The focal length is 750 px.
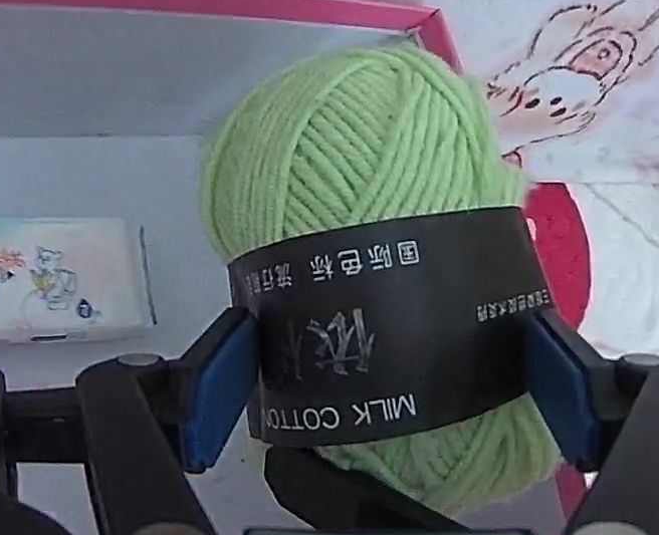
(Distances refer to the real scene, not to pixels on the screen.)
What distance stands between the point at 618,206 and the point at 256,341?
37.5cm

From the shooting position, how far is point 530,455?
144mm

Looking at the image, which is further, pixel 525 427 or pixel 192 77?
pixel 192 77

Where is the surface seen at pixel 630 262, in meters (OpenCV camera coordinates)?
(0.186, 0.001, 0.440)

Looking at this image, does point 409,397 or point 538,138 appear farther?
point 538,138

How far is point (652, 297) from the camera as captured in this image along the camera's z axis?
0.440 meters

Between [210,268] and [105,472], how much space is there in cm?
22.9

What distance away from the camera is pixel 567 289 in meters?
0.406

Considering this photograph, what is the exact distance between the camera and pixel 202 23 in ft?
0.756

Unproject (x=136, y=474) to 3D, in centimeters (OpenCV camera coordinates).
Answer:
(-2.1, 2.3, 7.6)

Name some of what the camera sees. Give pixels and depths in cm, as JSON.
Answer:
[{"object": "small tissue pack", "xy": [32, 280], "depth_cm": 24.6}]

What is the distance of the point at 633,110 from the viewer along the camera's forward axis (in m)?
0.384

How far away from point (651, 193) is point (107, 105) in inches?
14.52

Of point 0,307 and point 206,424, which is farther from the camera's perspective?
point 0,307

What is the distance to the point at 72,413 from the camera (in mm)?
97

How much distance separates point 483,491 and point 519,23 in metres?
0.209

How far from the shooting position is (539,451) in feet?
0.474

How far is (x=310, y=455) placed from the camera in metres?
0.147
